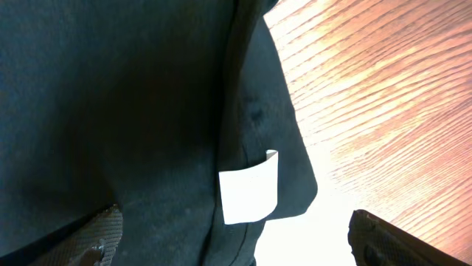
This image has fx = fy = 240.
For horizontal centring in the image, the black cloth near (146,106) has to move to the right.
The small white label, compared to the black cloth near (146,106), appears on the right side in the image.
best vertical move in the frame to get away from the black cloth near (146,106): down
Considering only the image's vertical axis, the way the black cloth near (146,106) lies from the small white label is up.
